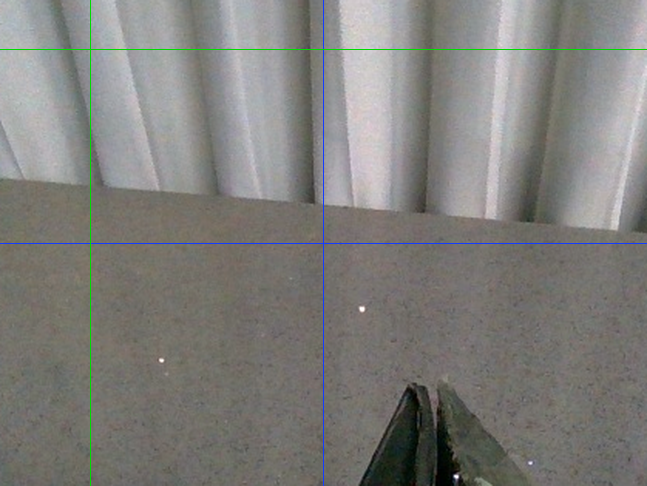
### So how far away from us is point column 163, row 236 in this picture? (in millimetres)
Approximately 694 millimetres.

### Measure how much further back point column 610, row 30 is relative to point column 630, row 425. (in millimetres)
Depth difference is 156 millimetres.

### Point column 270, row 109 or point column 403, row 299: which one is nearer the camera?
Point column 403, row 299 is the nearer one.

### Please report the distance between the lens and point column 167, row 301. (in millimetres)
Close to 575 millimetres.

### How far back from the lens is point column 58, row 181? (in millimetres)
It's 836 millimetres away.

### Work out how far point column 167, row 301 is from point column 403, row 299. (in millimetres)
Just about 217 millimetres.

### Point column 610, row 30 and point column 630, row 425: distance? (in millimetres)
The distance is about 365 millimetres.

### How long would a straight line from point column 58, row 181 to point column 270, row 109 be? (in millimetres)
I'd say 324 millimetres.

